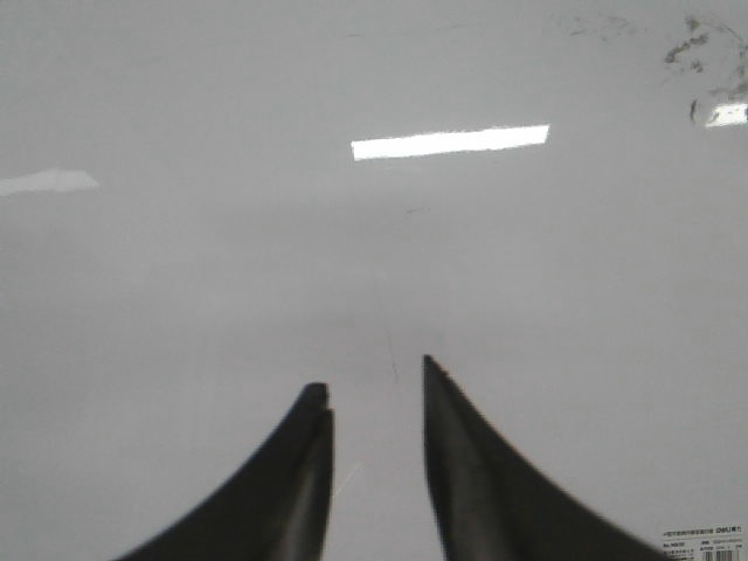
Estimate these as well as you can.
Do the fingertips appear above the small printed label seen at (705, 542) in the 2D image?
yes
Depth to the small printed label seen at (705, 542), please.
36.2 centimetres
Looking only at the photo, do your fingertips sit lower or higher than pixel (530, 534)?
higher
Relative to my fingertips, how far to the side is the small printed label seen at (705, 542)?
right: 20.5 centimetres
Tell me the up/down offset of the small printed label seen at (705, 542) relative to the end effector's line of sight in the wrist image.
down: 21.7 centimetres
